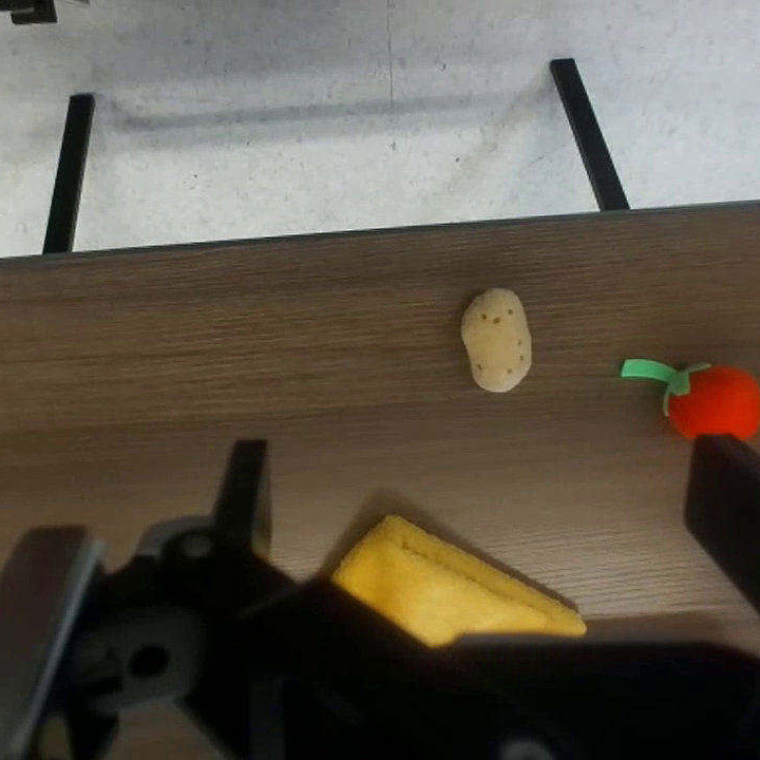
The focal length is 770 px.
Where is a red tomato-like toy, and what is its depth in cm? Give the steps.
Location: (719, 404)
Endpoints: (689, 438), (694, 365)
Size in pixels = sqrt((694 - 689)^2 + (438 - 365)^2) = 73 px
Physical size ≈ 4.4 cm
Depth = focal length * physical size / size in pixels = 770 * 4.4 / 73 = 46.4 cm
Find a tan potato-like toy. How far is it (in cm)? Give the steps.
Location: (498, 340)
Endpoints: (484, 290), (509, 390)
Size in pixels = sqrt((509 - 484)^2 + (390 - 290)^2) = 103 px
Physical size ≈ 5.9 cm
Depth = focal length * physical size / size in pixels = 770 * 5.9 / 103 = 44.1 cm
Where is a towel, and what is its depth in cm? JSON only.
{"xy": [447, 591], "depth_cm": 51.6}
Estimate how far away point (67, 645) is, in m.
0.095
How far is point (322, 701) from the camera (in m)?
0.084
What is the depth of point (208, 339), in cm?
46.1
